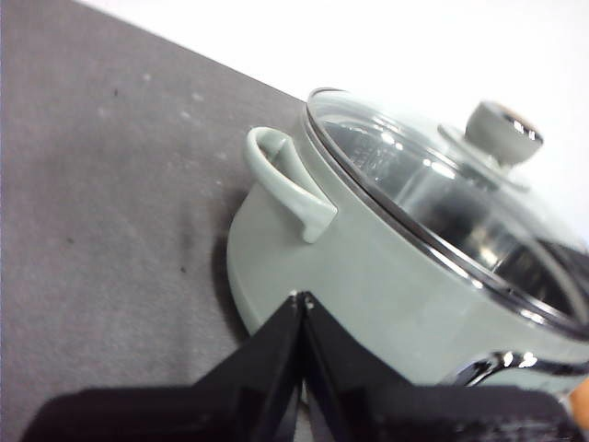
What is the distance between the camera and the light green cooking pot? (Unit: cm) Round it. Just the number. 18
